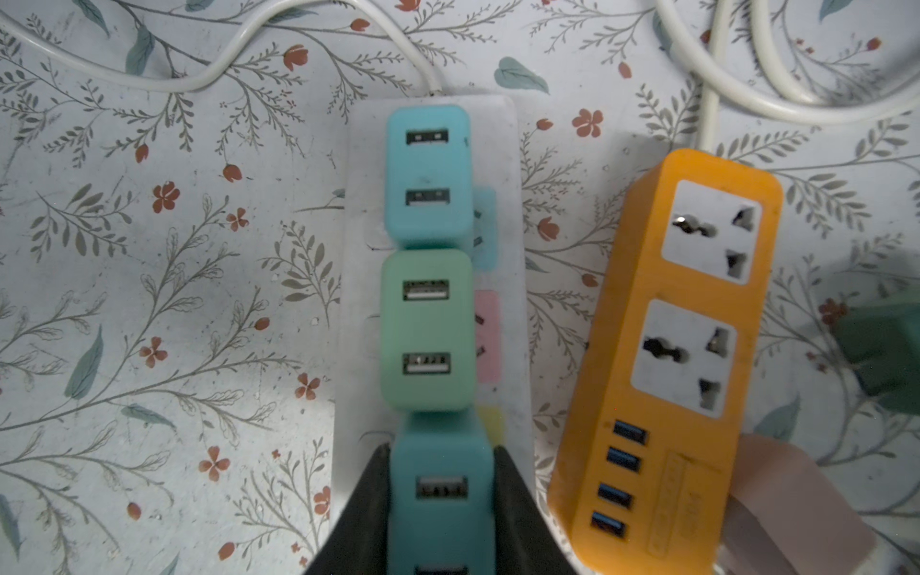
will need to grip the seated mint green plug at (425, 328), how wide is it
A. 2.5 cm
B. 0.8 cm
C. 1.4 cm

A

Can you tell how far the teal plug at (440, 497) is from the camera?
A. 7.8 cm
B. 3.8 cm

A

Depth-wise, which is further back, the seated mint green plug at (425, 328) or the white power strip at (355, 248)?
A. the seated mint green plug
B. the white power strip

B

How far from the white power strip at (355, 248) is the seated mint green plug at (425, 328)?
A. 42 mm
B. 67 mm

B

